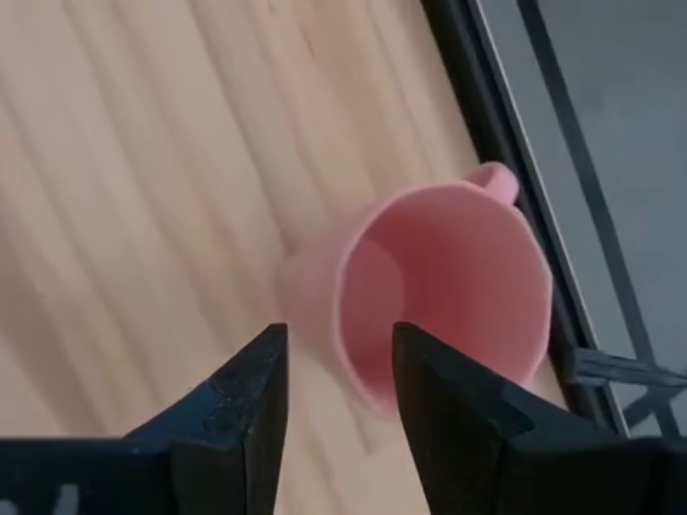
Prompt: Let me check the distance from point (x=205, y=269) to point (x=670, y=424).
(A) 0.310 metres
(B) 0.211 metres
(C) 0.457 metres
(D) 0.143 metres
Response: A

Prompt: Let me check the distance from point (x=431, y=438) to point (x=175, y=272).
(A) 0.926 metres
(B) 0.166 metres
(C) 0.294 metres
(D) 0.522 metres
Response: B

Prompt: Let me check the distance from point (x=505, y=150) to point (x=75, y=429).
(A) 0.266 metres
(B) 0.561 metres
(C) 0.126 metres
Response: A

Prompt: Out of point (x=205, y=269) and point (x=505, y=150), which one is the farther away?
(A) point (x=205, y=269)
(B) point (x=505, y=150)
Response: B

